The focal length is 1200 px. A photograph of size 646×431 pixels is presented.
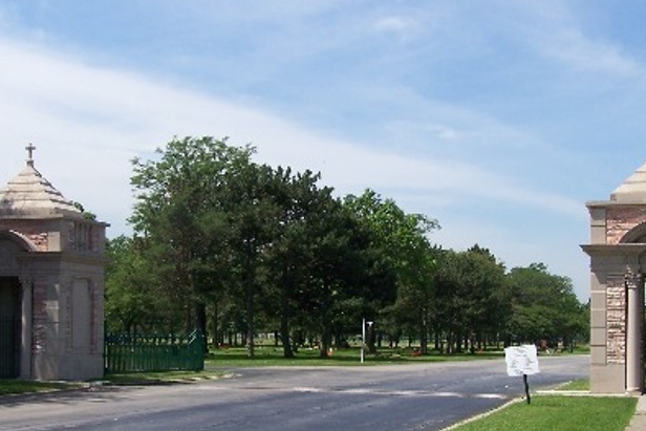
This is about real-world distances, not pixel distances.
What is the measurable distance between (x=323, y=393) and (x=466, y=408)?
284 inches

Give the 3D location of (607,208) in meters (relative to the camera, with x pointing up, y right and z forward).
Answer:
(0.19, 7.44, 31.45)

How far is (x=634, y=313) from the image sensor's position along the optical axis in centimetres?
3112

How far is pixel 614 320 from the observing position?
31.4 m

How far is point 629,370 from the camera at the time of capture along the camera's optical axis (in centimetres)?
3125

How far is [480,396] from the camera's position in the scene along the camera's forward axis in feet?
107

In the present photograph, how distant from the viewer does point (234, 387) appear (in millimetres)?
37434

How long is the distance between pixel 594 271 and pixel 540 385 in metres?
9.58

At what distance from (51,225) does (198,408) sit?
11.6 meters

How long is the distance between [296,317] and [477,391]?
40310 millimetres

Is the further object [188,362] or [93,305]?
[188,362]

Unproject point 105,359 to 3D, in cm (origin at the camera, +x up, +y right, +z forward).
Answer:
(-510, -773, 4259)

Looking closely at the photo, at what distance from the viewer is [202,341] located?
171 ft

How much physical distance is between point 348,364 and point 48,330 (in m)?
30.1

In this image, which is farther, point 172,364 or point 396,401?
point 172,364

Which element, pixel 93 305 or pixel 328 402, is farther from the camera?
pixel 93 305

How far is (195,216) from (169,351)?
26.3 metres

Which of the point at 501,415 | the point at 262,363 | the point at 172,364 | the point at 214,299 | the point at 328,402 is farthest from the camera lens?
the point at 214,299

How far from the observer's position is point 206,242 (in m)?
72.6

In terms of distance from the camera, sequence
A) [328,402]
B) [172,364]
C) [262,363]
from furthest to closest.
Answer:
[262,363] → [172,364] → [328,402]

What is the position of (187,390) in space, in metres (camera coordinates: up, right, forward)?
(-5.21, -4.04, 35.71)

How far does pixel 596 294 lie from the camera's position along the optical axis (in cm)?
3121

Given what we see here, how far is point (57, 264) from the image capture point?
36.8 metres
